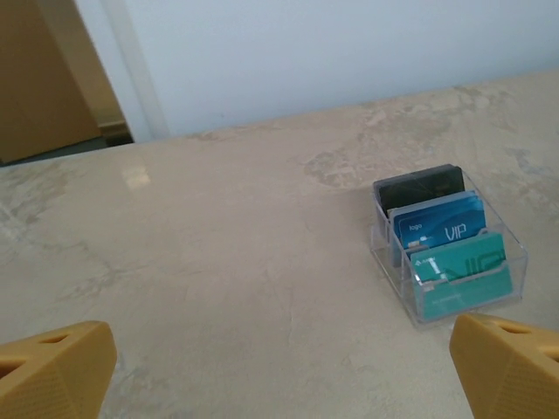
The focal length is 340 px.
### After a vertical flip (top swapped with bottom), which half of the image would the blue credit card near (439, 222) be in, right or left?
Right.

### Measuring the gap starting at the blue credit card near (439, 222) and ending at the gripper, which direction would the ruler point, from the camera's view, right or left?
Left.

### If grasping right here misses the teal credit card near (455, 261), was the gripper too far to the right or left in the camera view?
Left.

